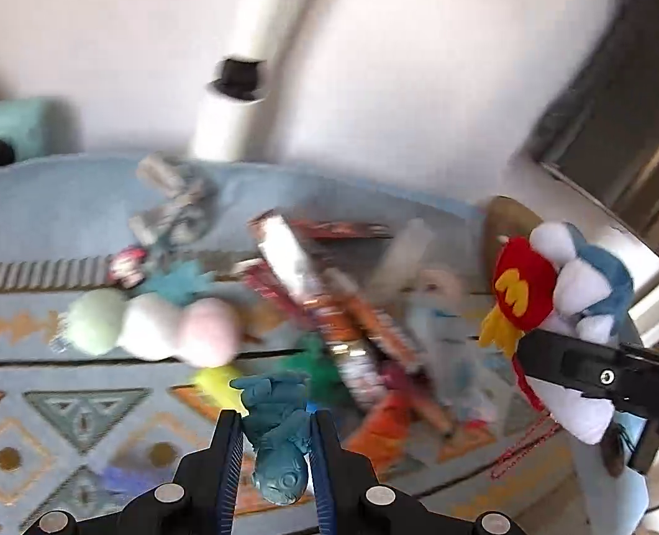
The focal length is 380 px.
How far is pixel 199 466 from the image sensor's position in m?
0.081

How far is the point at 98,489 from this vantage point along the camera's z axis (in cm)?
16.4

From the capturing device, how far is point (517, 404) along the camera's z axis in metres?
0.357

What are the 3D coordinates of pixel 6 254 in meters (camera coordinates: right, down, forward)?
(-0.251, -0.022, 0.222)

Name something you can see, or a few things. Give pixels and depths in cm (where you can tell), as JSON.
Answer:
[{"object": "stand", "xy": [234, 116]}, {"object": "pastel three-ball plush", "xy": [152, 324], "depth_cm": 21.5}, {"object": "small blue figurine", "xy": [277, 439], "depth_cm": 10.8}, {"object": "plaid bow", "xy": [171, 208], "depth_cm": 27.0}]

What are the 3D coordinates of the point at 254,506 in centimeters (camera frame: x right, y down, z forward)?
(-4.4, 14.7, 20.0)

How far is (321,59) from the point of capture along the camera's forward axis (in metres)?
0.291

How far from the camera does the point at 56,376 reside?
0.193 metres

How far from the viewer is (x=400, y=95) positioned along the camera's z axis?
34.8 cm

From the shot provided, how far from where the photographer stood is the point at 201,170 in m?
0.290

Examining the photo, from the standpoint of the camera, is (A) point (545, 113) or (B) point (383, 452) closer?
(B) point (383, 452)

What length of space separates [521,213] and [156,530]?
57.7 centimetres

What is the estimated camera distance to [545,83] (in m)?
0.379

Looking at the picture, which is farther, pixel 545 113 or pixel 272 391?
pixel 545 113

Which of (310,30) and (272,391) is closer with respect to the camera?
(272,391)

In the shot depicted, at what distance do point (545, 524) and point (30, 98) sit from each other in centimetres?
64.1

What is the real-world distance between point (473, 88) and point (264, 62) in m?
0.228

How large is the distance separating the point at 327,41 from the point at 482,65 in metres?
0.175
